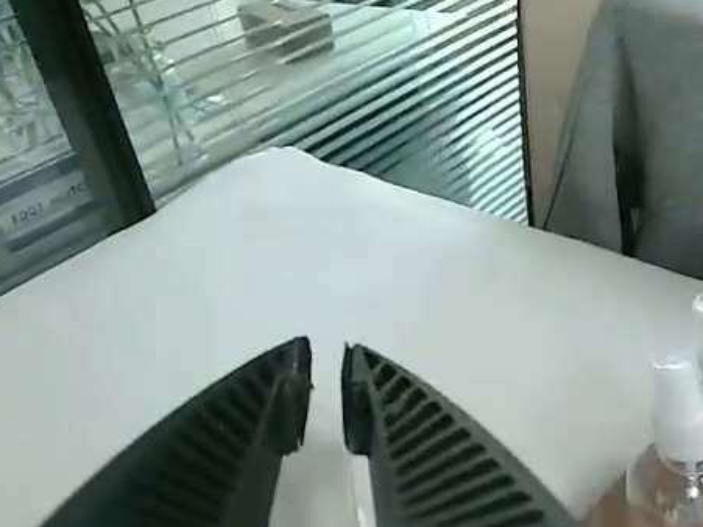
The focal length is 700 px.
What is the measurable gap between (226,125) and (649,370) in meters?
0.658

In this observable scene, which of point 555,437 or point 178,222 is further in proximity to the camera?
point 178,222

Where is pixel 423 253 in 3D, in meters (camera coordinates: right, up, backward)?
(0.065, 0.009, -0.633)

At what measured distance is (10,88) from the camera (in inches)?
29.01

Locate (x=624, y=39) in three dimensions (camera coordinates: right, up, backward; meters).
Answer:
(0.215, 0.176, -0.550)

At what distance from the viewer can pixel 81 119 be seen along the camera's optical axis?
31.16 inches

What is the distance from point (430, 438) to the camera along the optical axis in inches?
4.19

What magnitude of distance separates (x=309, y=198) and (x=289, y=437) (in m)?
0.640

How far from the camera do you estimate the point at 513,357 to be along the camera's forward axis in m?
0.504

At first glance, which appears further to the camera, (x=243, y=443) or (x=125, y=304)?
(x=125, y=304)

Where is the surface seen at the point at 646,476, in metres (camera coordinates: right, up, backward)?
(0.131, -0.095, -0.316)

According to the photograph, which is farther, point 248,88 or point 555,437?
point 248,88

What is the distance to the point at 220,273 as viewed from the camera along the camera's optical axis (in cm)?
65.9

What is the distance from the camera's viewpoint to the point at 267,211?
74.5 cm

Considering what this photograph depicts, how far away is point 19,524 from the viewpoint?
451 mm

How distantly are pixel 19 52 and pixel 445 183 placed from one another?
754 millimetres

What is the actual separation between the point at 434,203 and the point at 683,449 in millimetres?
441

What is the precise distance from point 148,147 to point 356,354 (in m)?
0.812

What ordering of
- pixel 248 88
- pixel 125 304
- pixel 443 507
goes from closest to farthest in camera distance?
pixel 443 507, pixel 125 304, pixel 248 88

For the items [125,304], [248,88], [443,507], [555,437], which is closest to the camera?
[443,507]

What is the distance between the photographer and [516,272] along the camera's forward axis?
589mm

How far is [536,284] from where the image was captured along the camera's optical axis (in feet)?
1.872

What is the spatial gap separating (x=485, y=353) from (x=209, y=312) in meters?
0.242
